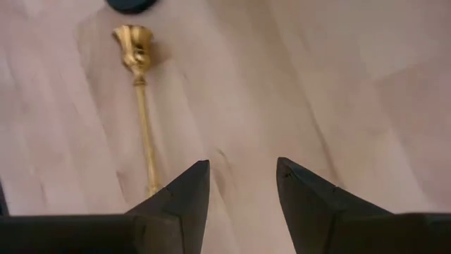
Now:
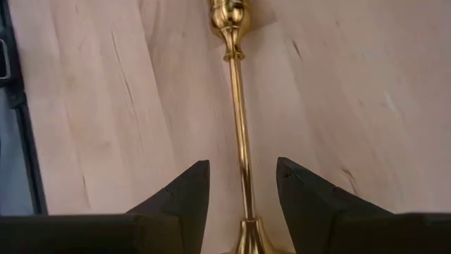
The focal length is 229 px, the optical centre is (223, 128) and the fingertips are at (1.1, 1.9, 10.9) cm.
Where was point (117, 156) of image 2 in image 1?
[69, 164]
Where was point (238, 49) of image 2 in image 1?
[142, 79]
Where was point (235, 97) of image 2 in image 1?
[140, 112]
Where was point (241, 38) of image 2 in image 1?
[145, 72]
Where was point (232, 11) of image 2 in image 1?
[137, 56]
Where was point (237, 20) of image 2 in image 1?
[141, 61]
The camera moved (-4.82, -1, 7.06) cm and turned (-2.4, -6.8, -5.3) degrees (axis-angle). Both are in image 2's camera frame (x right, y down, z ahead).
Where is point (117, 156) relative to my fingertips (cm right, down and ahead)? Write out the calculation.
Same point in image 1: (69, 164)
Lens distortion: small
With the camera's turn undone = (69, 164) rotated by (2.4, 6.8, 5.3) degrees = (104, 140)
Parallax in y = 140 - 156 = -16 px
Pixels from centre = 140 - 128 = 12 px
Depth = (focal length × move down - pixels from centre × move ahead) / parallax = (229 × (-1) - 12 × 7.06) / (-16) = (-229 - 84.72) / (-16) = -313.72 / (-16) = 19.6 cm
Right of the camera = (x - centre x) × depth / focal length = (117 - 223) × 19.6 / 229 = -9.1 cm
Down from the camera = (y - centre y) × depth / focal length = (156 - 128) × 19.6 / 229 = 2.4 cm
From the fingertips = (right, down, depth) - fingertips = (-9.1, 2.4, 19.6) - (1.1, 1.9, 10.9) = (-10.2, 0.5, 8.7) cm
If I closed now, would that point be between the fingertips? no
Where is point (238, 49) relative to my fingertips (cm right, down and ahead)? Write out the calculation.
Same point in image 1: (142, 79)
Lens distortion: small
With the camera's turn undone = (142, 79) rotated by (2.4, 6.8, 5.3) degrees = (176, 65)
Parallax in x = 176 - 238 = -62 px
Pixels from centre = 176 - 223 = -47 px
Depth = (focal length × move right - pixels from centre × move ahead) / parallax = (229 × (-4.82) - (-47) × 7.06) / (-62) = (-1103.78 - (-331.82)) / (-62) = -771.96 / (-62) = 12.5 cm
Right of the camera = (x - centre x) × depth / focal length = (238 - 223) × 12.5 / 229 = 0.8 cm
Down from the camera = (y - centre y) × depth / focal length = (49 - 128) × 12.5 / 229 = -4.3 cm
From the fingertips = (right, down, depth) - fingertips = (0.8, -4.3, 12.5) - (1.1, 1.9, 10.9) = (-0.3, -6.2, 1.6) cm
If I closed now, would that point be between the fingertips? no
